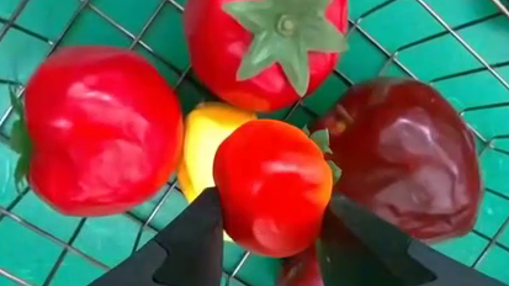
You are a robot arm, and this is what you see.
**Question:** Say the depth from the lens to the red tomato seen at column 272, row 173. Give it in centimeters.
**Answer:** 9.2 cm

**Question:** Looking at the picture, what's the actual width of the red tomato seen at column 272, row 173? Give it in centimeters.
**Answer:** 2.9 cm

